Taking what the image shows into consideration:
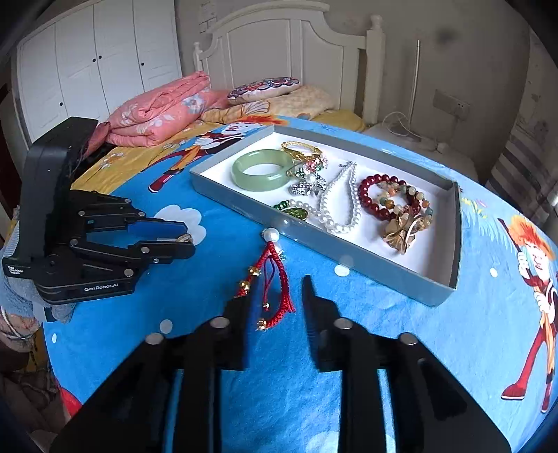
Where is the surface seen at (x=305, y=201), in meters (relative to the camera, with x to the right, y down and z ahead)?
(0.026, -0.031, 0.229)

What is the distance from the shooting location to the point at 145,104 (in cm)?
75.5

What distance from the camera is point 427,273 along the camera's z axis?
15.6cm

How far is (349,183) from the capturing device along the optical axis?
9.52 inches

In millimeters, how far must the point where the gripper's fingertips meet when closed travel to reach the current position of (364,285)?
73

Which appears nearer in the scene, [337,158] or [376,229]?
[376,229]

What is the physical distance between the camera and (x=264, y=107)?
0.802 m

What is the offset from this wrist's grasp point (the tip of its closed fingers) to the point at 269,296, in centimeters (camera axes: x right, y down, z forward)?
(-0.9, 1.4, 3.0)

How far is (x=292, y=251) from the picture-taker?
18.6 centimetres

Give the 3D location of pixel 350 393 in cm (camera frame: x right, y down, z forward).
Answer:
(1.9, 4.5, 4.4)

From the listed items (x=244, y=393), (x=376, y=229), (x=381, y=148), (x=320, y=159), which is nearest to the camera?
(x=244, y=393)

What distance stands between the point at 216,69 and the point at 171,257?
1.787m

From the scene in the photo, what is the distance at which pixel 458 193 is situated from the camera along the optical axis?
0.611 ft

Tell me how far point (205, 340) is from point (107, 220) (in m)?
0.164

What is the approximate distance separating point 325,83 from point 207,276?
3.777 ft

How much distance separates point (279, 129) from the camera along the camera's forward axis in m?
0.326

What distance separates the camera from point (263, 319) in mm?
141

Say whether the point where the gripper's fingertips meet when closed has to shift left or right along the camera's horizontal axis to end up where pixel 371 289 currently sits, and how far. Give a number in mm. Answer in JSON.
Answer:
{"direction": "right", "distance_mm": 71}

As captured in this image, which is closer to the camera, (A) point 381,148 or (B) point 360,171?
(B) point 360,171

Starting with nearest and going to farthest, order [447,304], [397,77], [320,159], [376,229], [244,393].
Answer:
[244,393] < [447,304] < [376,229] < [320,159] < [397,77]

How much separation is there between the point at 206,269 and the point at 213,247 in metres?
0.024

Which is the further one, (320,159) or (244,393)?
(320,159)

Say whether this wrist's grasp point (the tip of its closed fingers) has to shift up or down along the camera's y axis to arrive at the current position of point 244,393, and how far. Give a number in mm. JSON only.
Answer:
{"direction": "down", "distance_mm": 69}

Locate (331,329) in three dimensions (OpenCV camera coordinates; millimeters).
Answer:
(19, 38, 74)

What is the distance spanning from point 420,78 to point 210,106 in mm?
1114

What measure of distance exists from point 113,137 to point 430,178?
4.879 ft

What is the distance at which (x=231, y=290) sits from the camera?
164mm
